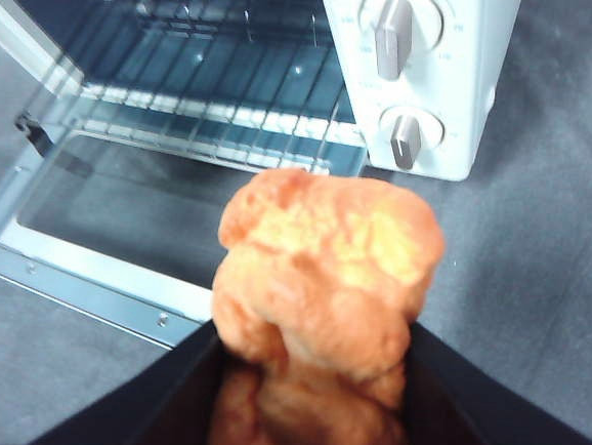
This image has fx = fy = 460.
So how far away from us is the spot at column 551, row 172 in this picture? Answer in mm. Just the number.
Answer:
307
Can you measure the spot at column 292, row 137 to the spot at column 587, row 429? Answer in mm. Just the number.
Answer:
247
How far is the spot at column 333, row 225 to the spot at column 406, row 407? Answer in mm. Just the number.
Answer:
45
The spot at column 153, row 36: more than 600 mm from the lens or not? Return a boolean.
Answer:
false
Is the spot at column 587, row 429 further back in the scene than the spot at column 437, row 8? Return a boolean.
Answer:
true
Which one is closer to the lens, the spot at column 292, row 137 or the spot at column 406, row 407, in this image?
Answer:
spot at column 406, row 407
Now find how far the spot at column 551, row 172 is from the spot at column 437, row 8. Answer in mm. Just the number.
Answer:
176
